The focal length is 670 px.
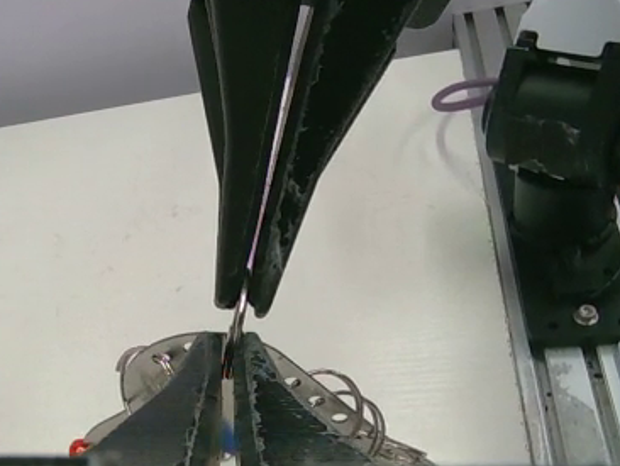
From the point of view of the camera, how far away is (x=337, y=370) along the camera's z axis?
0.446m

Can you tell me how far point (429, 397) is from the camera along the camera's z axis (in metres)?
0.422

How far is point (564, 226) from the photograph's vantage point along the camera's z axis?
447 millimetres

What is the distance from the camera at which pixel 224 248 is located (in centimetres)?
13.5

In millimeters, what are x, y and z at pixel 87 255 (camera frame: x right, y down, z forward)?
(-198, 19, 573)

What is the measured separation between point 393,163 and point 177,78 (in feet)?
1.034

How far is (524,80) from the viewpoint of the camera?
1.294 ft

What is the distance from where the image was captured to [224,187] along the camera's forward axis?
12.8cm

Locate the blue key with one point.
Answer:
[229, 439]

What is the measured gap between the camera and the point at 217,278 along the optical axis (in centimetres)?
13.9

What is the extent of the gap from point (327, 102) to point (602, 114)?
0.298 m

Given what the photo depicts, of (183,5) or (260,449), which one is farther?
(183,5)

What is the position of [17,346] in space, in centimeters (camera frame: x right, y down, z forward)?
(-23.8, 9.2, 51.4)

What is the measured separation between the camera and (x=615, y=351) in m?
0.424

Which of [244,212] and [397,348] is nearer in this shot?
[244,212]

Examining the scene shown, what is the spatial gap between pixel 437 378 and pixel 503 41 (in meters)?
0.378

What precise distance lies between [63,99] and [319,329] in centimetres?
50.0

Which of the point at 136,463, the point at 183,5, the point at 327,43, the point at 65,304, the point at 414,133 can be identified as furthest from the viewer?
the point at 183,5
